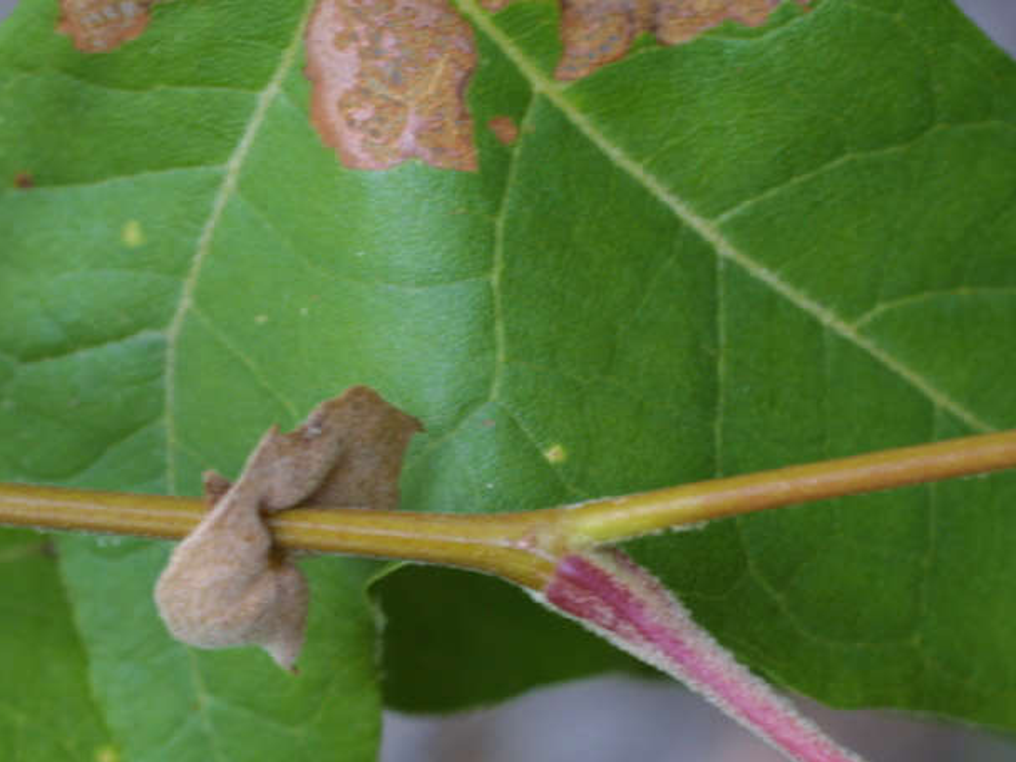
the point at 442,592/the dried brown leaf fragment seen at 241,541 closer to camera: the dried brown leaf fragment seen at 241,541
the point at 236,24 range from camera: 183 mm
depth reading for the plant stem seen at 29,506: 168 mm
